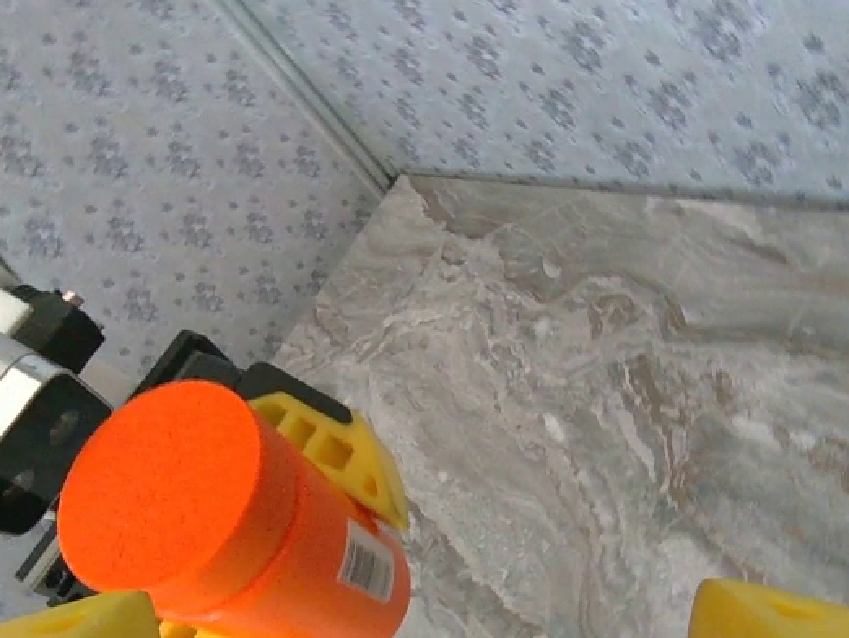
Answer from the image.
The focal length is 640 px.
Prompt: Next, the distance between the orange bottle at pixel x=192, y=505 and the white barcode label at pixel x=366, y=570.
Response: 66 mm

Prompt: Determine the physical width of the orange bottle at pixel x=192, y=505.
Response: 46 mm

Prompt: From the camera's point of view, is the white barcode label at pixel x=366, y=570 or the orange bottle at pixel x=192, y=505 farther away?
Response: the white barcode label

